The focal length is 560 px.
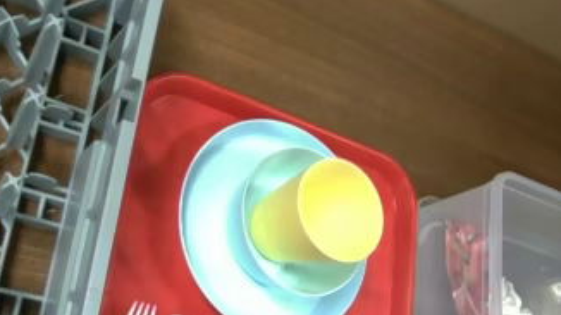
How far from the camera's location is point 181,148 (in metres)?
0.456

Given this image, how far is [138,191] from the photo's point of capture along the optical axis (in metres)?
0.423

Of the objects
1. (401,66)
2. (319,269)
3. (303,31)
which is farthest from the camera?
(401,66)

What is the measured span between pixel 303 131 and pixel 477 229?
16.9cm

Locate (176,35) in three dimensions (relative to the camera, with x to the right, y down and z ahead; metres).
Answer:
(-0.092, -0.107, 0.493)

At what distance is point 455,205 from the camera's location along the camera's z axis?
0.554m

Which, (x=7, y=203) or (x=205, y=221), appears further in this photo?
(x=205, y=221)

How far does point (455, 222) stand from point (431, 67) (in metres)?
0.201

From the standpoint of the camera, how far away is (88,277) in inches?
11.44

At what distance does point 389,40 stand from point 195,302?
1.219 ft

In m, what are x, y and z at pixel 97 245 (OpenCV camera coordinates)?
(-0.102, 0.049, 0.298)

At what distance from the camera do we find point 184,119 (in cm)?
46.6

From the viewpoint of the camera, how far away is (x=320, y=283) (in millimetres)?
442

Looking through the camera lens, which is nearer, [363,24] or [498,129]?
[363,24]

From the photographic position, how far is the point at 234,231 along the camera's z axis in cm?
44.1

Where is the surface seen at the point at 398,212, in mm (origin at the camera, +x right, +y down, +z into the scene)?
(111, 55, 570)

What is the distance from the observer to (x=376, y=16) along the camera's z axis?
646mm

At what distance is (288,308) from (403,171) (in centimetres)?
19.1

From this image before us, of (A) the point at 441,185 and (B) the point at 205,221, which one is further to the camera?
(A) the point at 441,185

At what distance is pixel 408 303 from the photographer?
53.1cm

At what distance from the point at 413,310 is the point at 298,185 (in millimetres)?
213

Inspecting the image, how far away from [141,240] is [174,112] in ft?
0.371

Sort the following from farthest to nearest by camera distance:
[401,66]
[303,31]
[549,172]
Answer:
1. [549,172]
2. [401,66]
3. [303,31]
